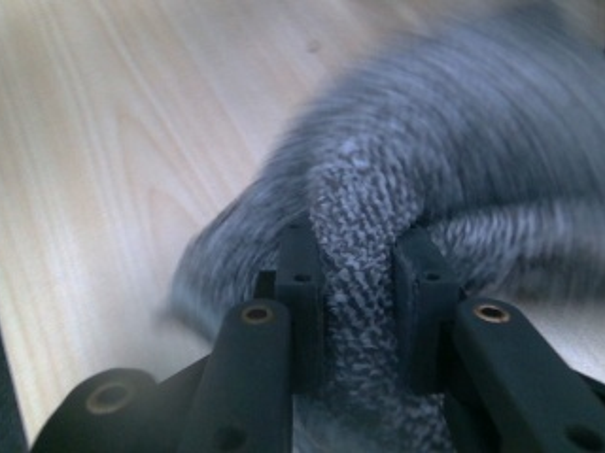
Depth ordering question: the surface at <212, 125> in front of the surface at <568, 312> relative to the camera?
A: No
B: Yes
A

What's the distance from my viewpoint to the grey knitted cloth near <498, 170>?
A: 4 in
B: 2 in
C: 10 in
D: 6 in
A

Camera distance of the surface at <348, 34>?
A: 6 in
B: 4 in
A

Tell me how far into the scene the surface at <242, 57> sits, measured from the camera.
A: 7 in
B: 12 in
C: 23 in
A

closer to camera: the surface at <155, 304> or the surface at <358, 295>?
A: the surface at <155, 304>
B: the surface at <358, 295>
B

